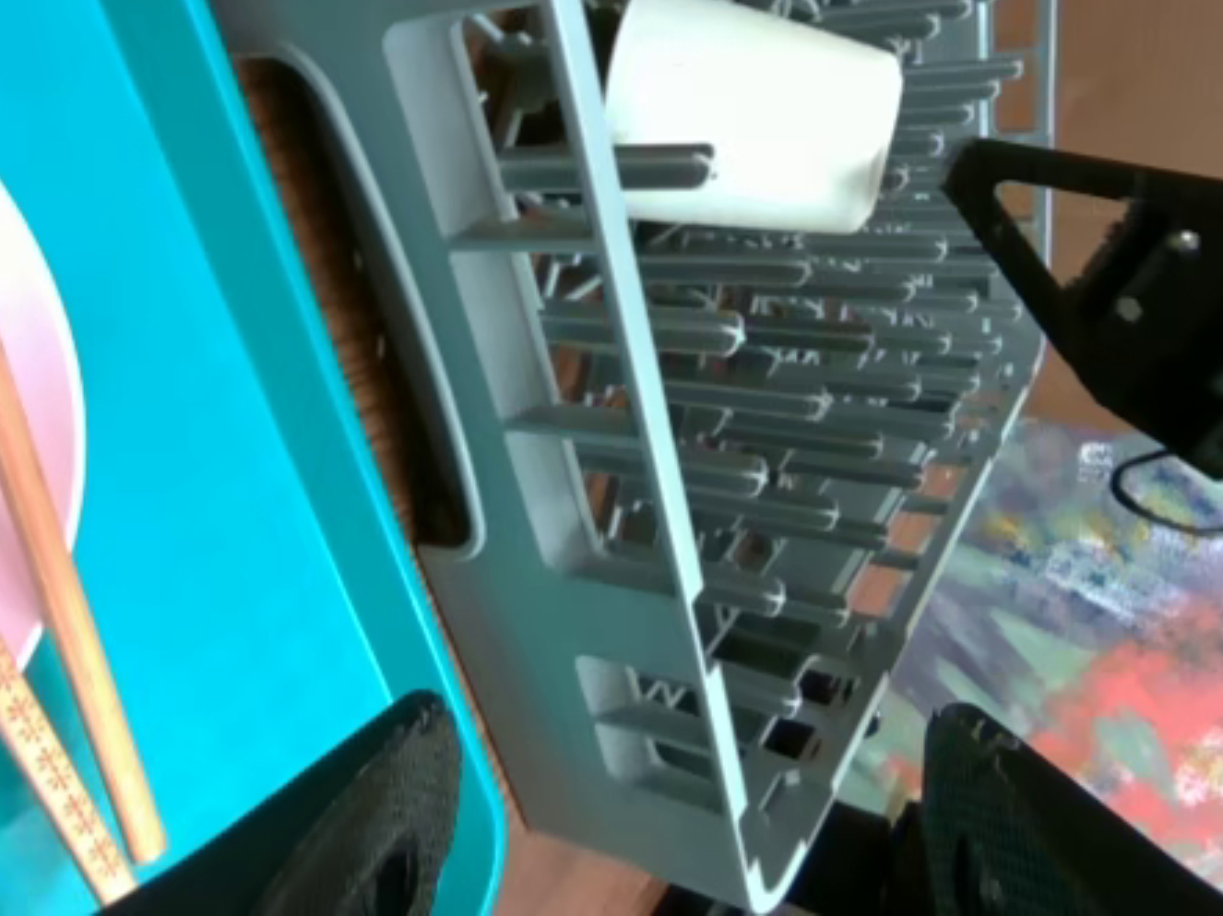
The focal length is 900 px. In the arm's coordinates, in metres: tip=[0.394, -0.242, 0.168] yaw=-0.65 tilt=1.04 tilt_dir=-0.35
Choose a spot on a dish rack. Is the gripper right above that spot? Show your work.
Dish rack: pixel (726, 399)
Where the gripper would land: (39, 512)
Error right in the image ≈ 0.238 m
Error up in the image ≈ -0.011 m (measured parallel to the ground, though from here the point appears above the landing spot)
Image right, in the arm's axes = (cos(yaw), sin(yaw)) = (cos(-0.65), sin(-0.65)) = (0.796, -0.605)
Image up, in the arm's axes = (-sin(yaw), cos(yaw)) = (0.605, 0.796)
Move = error right × image right + error up × image up = 0.238 × (0.796, -0.605) + (-0.011) × (0.605, 0.796) = (0.183, -0.153) m
Target = tip + move = (0.394, -0.242) + (0.183, -0.153) = (0.577, -0.395) m
Length of the move = √(0.183² + (-0.153)²) = 0.239 m
Lined up (within 0.02 m)? 0.239 ≥ 0.02, so no
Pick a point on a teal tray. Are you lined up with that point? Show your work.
Teal tray: pixel (258, 599)
Where the gripper would land: (39, 512)
Error right in the image ≈ 0.061 m
Error up in the image ≈ -0.045 m
Image right, in the arm's axes = (cos(yaw), sin(yaw)) = (cos(-0.65), sin(-0.65)) = (0.796, -0.605)
Image up, in the arm's axes = (-sin(yaw), cos(yaw)) = (0.605, 0.796)
Move = error right × image right + error up × image up = 0.061 × (0.796, -0.605) + (-0.045) × (0.605, 0.796) = (0.021, -0.073) m
Target = tip + move = (0.394, -0.242) + (0.021, -0.073) = (0.415, -0.315) m
Length of the move = √(0.021² + (-0.073)²) = 0.076 m
Lined up (within 0.02 m)? 0.076 ≥ 0.02, so no
